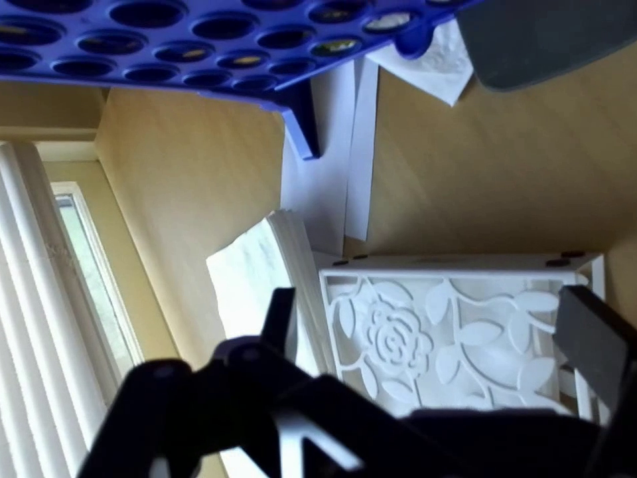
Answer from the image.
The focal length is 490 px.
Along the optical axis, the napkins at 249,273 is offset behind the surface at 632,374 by 30.8 cm.
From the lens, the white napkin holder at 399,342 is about 29.5 cm away.
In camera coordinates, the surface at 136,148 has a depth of 57.7 cm.
